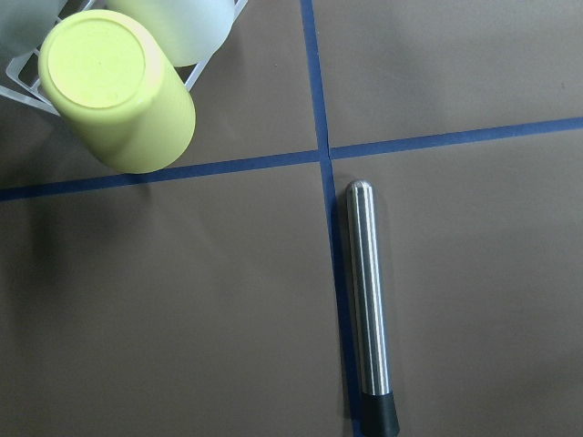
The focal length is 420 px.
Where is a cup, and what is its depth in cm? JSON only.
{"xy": [107, 77], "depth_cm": 19.8}
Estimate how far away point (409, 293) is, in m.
0.36
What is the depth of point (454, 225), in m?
0.35
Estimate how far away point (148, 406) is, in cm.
35.9
